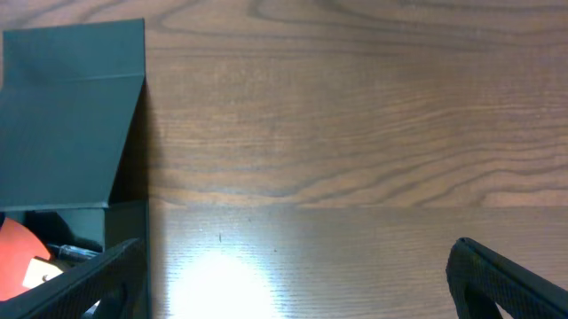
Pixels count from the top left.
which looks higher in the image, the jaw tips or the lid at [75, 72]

the lid at [75, 72]

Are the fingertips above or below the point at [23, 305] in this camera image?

above

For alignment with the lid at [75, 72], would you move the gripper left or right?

left

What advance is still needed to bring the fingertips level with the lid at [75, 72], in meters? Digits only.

0.329

